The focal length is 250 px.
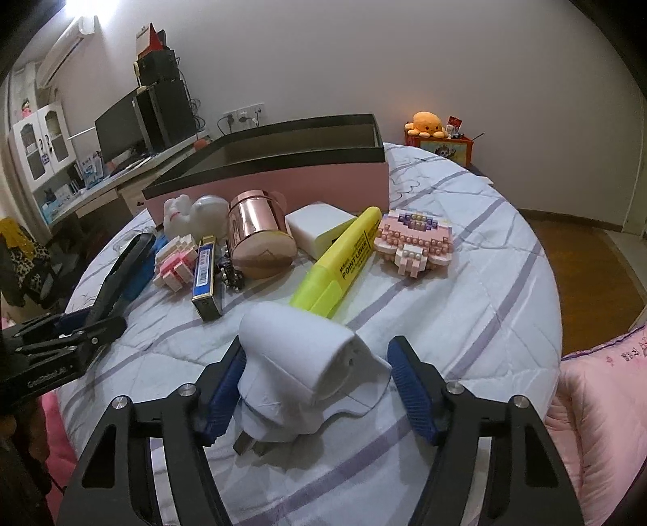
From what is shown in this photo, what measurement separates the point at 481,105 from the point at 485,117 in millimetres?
73

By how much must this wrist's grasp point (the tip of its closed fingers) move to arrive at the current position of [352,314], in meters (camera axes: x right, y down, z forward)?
(0.017, -0.017, 0.004)

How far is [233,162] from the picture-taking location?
0.40 metres

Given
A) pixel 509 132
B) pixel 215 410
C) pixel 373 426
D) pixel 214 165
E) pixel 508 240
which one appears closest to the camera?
pixel 215 410

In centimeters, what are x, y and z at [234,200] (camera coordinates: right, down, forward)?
(-6.2, -5.7, 17.2)

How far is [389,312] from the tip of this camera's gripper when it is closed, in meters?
0.04

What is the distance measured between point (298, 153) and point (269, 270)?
0.10 meters

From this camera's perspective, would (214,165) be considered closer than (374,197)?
No

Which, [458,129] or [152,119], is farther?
[458,129]

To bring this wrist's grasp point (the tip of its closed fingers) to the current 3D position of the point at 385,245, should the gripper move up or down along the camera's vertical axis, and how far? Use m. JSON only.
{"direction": "up", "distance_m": 0.056}

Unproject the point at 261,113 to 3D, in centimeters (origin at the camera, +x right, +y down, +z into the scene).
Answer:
(-30.8, -87.1, 110.0)

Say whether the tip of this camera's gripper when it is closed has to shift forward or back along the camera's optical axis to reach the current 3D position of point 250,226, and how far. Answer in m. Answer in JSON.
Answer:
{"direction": "forward", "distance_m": 0.020}

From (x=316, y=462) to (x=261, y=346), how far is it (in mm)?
53

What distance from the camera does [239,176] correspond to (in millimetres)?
206

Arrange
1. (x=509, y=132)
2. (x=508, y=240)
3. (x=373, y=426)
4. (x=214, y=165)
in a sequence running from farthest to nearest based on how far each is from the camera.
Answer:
(x=509, y=132)
(x=214, y=165)
(x=508, y=240)
(x=373, y=426)

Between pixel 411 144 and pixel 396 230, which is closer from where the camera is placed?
pixel 396 230

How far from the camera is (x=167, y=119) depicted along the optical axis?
0.86 m

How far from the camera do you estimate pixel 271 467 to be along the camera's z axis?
0.258 ft

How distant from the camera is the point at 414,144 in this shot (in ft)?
3.18

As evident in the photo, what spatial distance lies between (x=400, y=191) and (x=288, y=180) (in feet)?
0.37

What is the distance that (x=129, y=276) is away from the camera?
0.17 m

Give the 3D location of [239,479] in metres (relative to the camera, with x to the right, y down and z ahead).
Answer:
(-0.033, 0.084, 0.075)

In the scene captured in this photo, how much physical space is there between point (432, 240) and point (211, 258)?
0.15 metres

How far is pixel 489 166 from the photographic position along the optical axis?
1130mm

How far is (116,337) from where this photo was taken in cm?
14.0

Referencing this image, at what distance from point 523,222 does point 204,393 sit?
26.8 cm

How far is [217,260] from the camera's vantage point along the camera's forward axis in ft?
0.57
